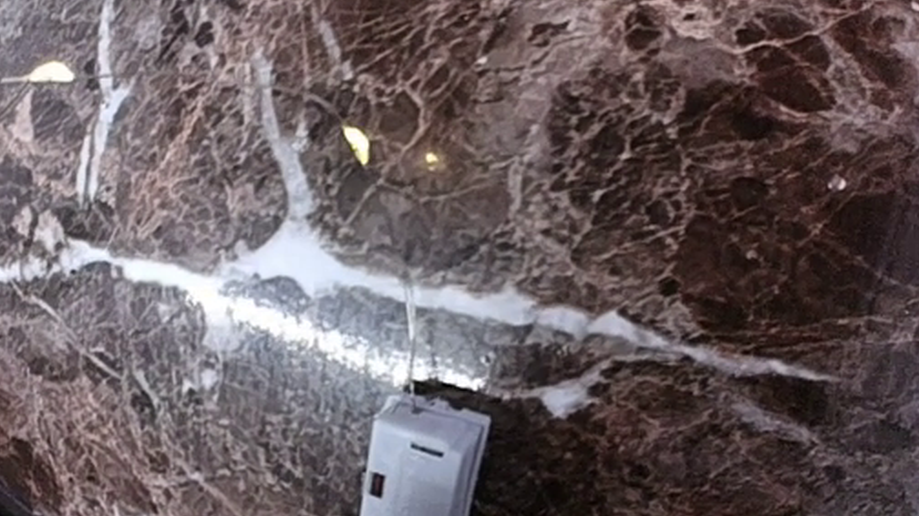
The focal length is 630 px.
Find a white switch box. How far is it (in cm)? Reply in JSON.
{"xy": [427, 449], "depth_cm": 10.3}
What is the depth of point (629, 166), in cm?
10.1
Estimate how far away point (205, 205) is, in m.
0.126
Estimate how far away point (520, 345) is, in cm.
10.9
